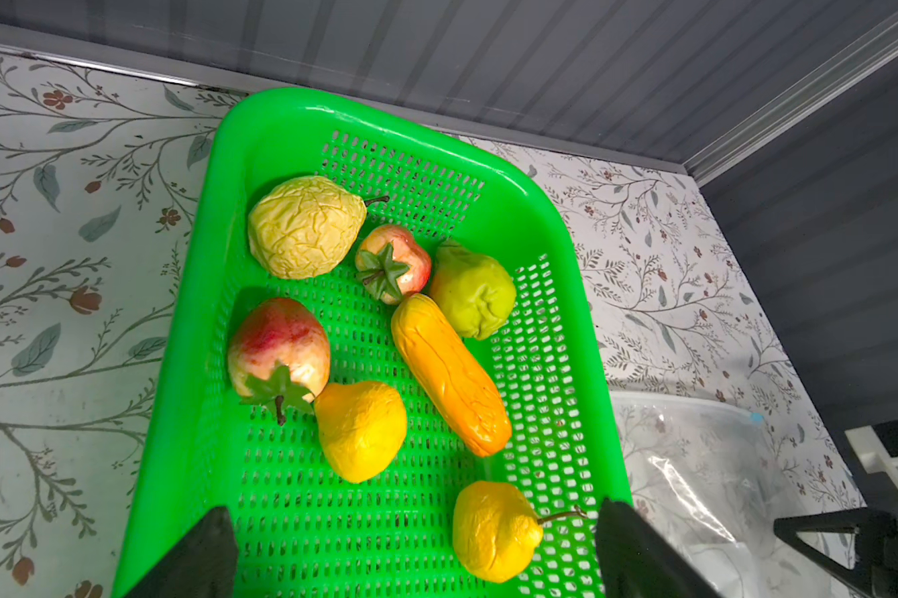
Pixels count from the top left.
The side offset from the fingertips to the yellow round fruit at (x=360, y=411) works out to 3.0 centimeters to the left.
Along the gripper's pointing direction, the yellow round fruit at (x=360, y=411) lies ahead of the fingertips by 14.1 centimeters.
